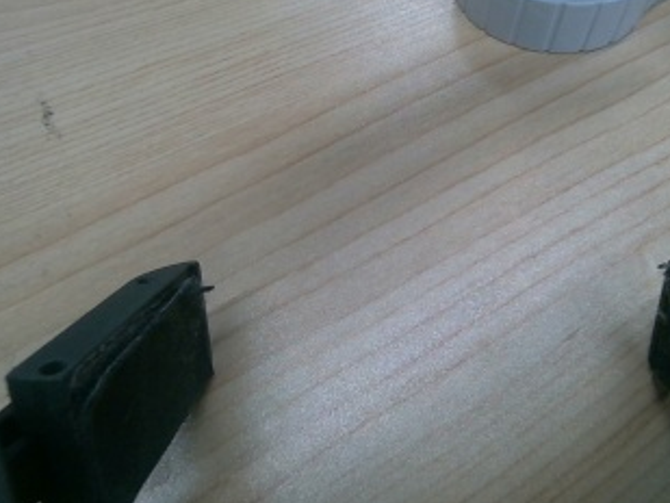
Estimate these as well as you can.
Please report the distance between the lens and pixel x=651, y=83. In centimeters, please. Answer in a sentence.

In camera coordinates, pixel x=651, y=83 has a depth of 12.5 centimeters.

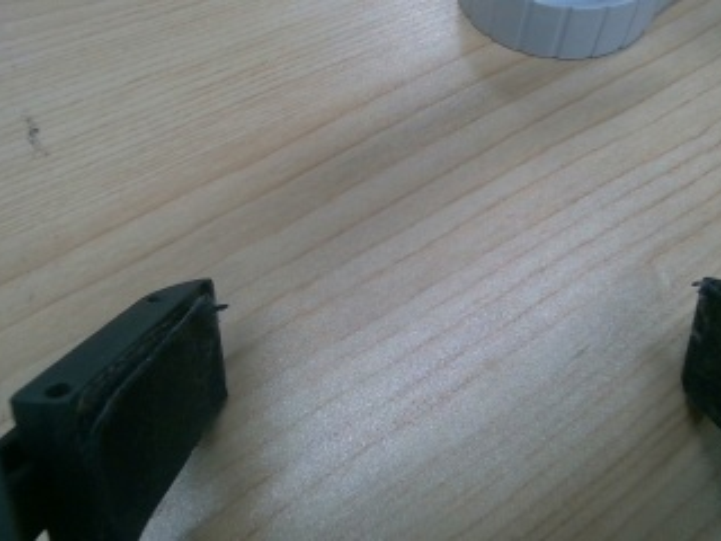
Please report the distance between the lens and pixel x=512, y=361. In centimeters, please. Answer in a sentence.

In camera coordinates, pixel x=512, y=361 has a depth of 9.7 centimeters.

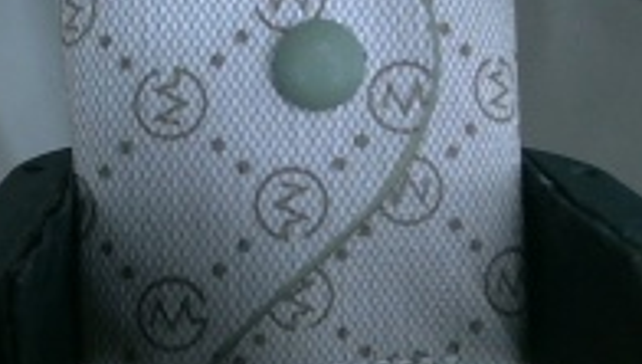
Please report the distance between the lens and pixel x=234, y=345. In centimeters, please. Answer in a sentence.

In camera coordinates, pixel x=234, y=345 has a depth of 8.6 centimeters.

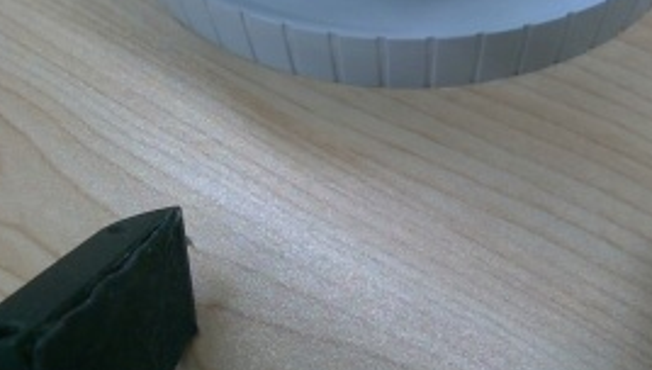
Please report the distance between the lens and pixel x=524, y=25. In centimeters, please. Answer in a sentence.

In camera coordinates, pixel x=524, y=25 has a depth of 10.5 centimeters.

